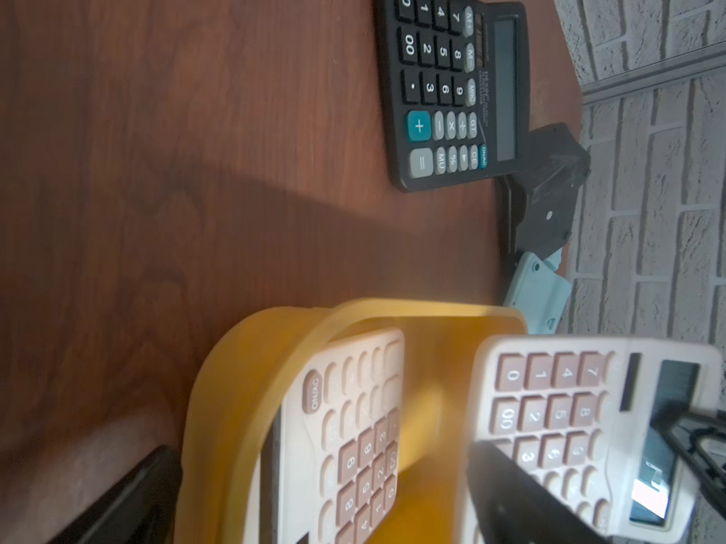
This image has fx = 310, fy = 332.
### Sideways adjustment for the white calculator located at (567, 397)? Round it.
Right: 5in.

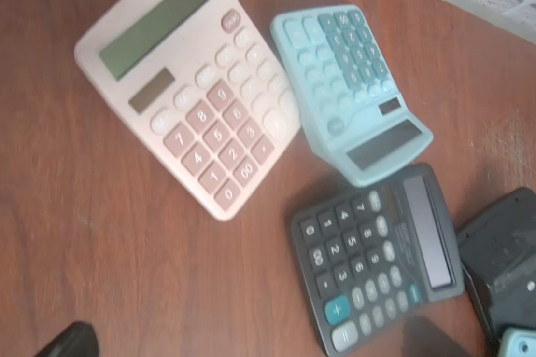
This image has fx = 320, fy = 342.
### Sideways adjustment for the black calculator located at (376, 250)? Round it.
Right: 4in.

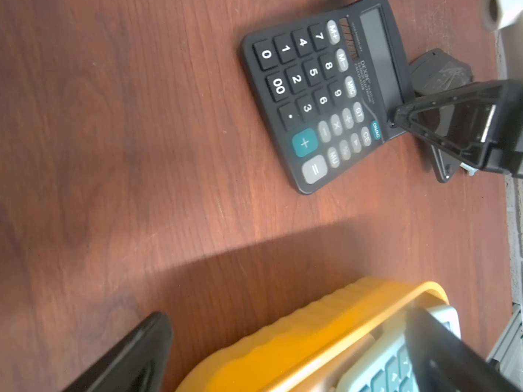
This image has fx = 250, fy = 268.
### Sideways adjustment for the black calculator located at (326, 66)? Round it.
Right: 1in.

